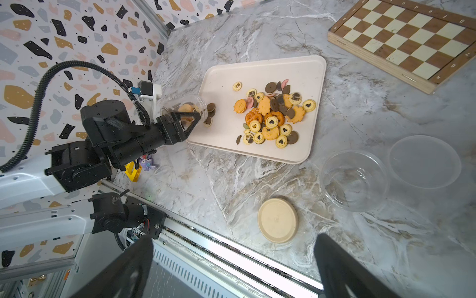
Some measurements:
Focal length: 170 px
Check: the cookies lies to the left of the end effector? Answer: nope
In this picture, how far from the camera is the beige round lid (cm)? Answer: About 34.2 centimetres.
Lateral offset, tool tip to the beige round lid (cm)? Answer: Something like 8.7 centimetres right.
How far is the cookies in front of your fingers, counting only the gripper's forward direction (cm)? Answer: 35.0 centimetres more.
